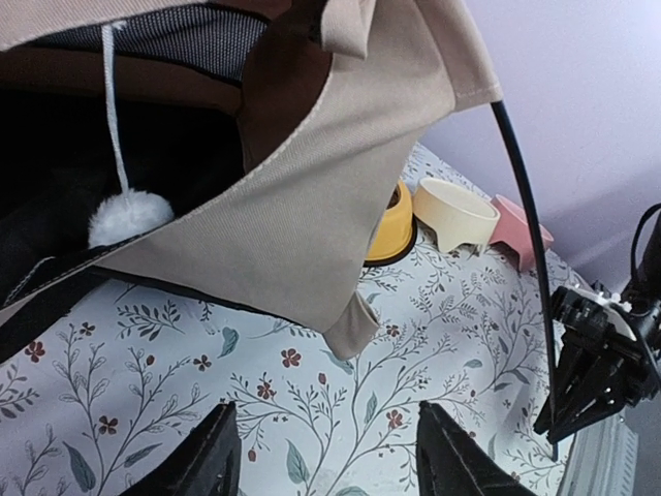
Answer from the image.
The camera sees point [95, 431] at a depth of 0.169 metres.
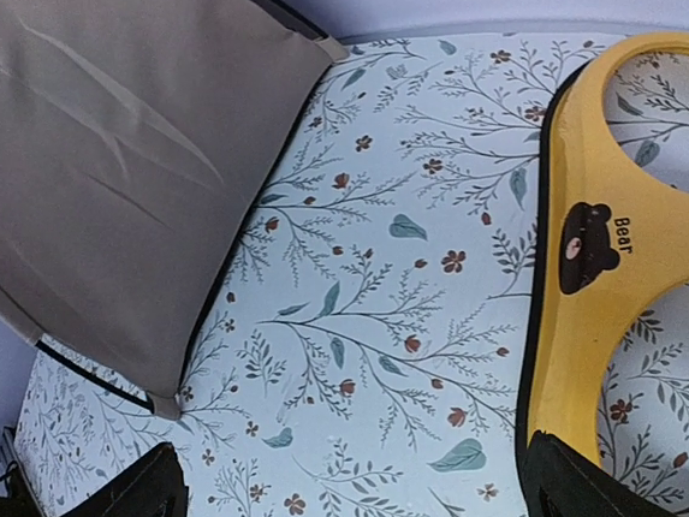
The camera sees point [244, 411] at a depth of 0.300 metres.
